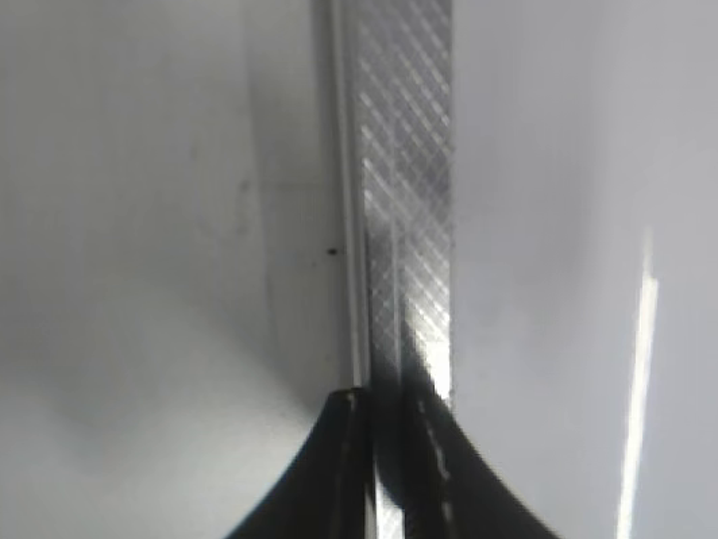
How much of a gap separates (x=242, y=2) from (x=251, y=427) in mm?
71

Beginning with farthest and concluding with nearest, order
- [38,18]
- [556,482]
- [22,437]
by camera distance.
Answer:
[556,482], [22,437], [38,18]

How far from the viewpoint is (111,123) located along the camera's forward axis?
98 mm

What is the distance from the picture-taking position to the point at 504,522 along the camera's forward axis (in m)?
0.077

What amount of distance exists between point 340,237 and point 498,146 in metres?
0.030

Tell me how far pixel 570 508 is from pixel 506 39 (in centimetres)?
9.7

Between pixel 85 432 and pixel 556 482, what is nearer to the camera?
pixel 85 432

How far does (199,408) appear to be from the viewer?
0.382 feet

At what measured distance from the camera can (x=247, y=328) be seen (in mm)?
114

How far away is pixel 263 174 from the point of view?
106mm

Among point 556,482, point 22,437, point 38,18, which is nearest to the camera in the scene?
point 38,18

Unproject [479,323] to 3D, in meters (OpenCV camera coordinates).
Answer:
(0.022, 0.010, 0.121)

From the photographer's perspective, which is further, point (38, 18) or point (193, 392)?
point (193, 392)

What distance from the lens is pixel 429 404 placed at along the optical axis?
110 millimetres

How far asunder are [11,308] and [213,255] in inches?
1.25

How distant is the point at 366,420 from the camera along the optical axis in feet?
0.345

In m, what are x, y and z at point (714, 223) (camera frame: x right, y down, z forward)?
(0.067, -0.009, 0.127)

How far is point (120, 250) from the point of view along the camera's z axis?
0.344 ft

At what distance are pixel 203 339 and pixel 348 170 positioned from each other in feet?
0.124

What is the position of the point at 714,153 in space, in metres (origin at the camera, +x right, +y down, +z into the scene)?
(0.065, -0.021, 0.122)

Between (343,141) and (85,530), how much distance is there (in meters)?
0.083

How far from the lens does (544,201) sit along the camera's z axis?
117mm
